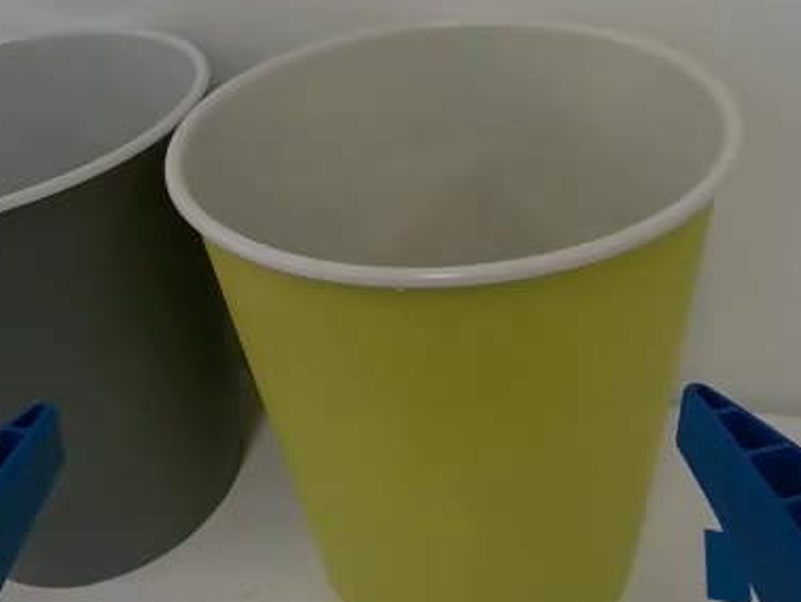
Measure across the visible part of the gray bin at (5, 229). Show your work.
Physical size ≈ 28.3 cm
Opposite edges: (27, 41), (65, 584)
Apparent size = √((65 − 27)² + (584 − 41)²) = 544 px
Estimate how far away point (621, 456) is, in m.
0.299
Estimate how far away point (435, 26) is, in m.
0.396
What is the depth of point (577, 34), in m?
0.374
